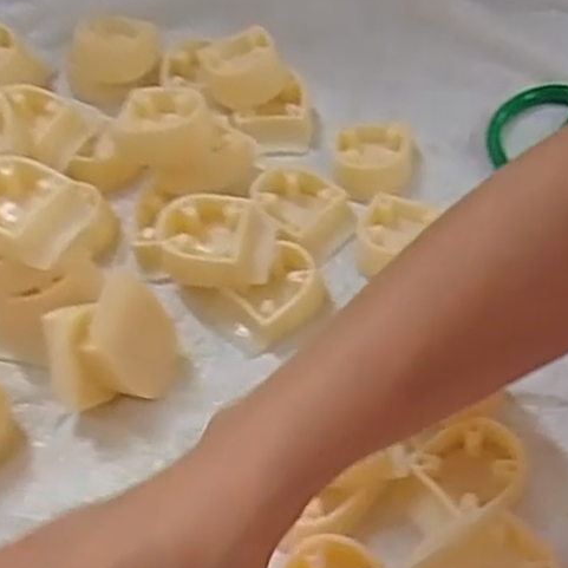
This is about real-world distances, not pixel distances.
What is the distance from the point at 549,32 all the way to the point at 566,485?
1.141 ft

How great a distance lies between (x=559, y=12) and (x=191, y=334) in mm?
350

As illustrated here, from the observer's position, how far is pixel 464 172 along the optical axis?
0.542 meters

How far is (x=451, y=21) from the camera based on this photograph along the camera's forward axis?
622mm

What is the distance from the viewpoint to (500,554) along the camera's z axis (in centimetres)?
31.8

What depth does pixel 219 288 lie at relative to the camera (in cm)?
48.4

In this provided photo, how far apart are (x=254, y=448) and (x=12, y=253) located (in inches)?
9.04

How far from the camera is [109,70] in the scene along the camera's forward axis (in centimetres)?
61.4

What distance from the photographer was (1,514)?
16.30 inches

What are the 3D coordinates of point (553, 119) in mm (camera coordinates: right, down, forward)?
(173, -102, 565)

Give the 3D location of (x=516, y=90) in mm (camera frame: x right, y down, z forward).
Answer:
(153, -123, 583)

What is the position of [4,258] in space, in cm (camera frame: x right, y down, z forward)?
(-13.7, -1.0, 45.3)

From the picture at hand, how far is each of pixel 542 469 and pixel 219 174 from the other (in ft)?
0.830

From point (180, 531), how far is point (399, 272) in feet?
0.371

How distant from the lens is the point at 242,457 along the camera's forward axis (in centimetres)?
25.9

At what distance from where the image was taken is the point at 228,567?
0.248m

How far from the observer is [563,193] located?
0.958 ft
